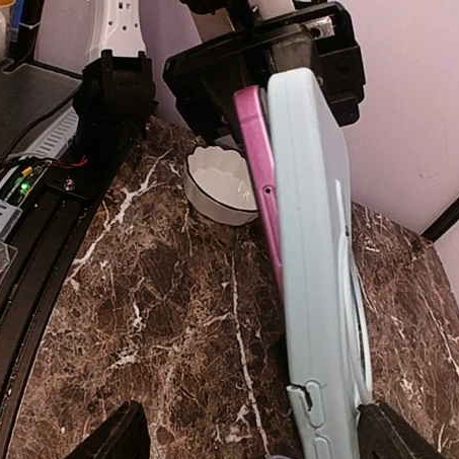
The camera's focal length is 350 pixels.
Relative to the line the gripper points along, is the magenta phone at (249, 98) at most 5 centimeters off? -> No.
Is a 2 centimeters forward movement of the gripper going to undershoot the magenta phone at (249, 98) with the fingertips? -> Yes.
